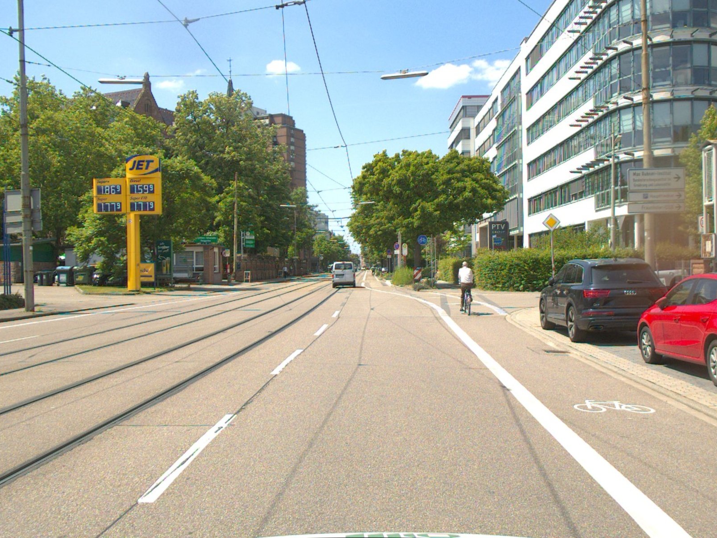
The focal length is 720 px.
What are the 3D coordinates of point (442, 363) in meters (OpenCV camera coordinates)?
(1.36, 1.47, 11.72)

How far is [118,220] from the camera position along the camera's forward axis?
1926 inches

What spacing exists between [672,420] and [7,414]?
23.1 feet

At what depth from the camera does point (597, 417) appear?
7.66m

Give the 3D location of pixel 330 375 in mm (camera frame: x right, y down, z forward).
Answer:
(-411, 1469, 10452)

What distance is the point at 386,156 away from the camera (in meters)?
49.8

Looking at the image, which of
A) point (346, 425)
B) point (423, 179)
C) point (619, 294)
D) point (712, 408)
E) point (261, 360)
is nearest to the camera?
point (346, 425)

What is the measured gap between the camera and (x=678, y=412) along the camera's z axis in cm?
799

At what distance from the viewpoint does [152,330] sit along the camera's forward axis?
1829 centimetres

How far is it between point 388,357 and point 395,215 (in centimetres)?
3568

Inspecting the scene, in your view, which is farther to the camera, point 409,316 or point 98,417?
point 409,316

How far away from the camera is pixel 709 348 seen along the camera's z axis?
995 cm

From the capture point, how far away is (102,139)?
69769mm

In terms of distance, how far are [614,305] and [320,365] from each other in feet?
22.2

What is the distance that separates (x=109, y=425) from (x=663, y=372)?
7905 millimetres

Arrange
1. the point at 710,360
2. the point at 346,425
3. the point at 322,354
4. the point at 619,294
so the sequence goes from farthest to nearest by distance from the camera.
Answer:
the point at 619,294 > the point at 322,354 > the point at 710,360 > the point at 346,425

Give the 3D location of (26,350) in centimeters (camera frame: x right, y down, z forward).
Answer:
(-643, 150, 1408)

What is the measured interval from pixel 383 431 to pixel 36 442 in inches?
123

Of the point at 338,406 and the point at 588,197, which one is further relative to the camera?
the point at 588,197

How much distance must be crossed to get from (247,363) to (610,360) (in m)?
6.16

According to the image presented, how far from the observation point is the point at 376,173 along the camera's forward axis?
49257mm

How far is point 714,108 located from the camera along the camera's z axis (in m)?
38.1

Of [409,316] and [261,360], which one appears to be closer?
[261,360]
